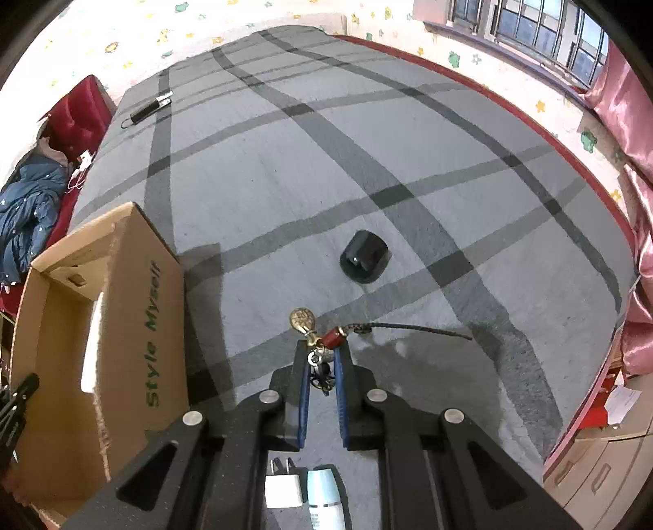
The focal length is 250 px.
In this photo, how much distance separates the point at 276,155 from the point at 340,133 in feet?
0.39

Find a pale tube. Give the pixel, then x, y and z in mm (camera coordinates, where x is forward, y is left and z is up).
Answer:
[324,497], at (142, -2, -167)

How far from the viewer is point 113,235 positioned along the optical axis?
14.4 cm

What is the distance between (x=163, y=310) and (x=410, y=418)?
0.706ft

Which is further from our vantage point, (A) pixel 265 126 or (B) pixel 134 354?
(A) pixel 265 126

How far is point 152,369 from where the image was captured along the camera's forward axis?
0.15m

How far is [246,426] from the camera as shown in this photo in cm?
6.6

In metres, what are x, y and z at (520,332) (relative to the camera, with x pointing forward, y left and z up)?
(0.204, -0.213, -0.054)

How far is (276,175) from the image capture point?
32.7 centimetres

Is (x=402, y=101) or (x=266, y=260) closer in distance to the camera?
(x=266, y=260)

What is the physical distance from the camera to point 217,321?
23.2cm

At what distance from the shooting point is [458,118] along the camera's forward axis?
40.1 cm

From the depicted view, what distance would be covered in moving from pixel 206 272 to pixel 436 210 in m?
0.29

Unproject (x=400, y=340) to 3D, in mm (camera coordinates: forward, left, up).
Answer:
(218, -71, -53)

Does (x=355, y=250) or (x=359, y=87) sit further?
(x=359, y=87)

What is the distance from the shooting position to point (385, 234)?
0.892 feet

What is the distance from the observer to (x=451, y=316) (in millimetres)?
224

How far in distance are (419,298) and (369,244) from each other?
0.241ft

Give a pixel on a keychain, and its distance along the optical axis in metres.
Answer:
(316, 338), 0.121 metres
